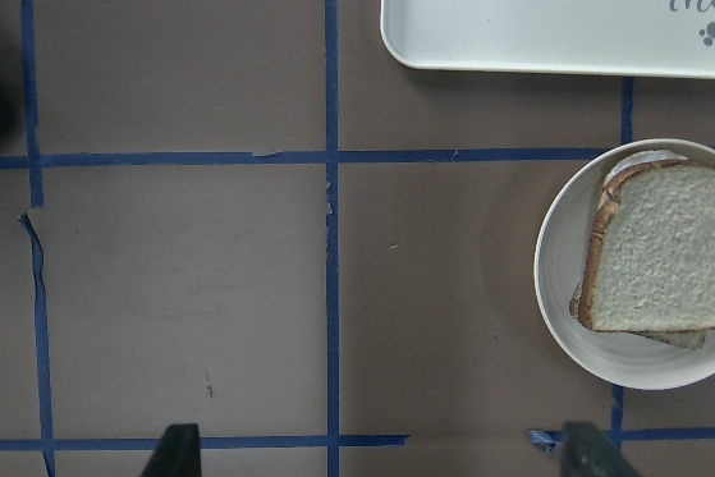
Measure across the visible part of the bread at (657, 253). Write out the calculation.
Actual size ~ 13.9 cm
Opposite edges: (643, 335), (675, 156)
Size in the image = sqrt((675 - 643)**2 + (335 - 156)**2) = 182 px
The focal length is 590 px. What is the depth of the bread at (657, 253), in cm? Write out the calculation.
Distance from the camera = focal length * actual size / size in the image = 590 * 13.9 / 182 = 45.1 cm
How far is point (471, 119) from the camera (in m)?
0.479
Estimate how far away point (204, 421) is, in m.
0.497
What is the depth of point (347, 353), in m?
0.494
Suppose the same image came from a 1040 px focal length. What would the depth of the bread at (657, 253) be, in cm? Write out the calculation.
Distance from the camera = focal length * actual size / size in the image = 1040 * 13.9 / 182 = 79.4 cm
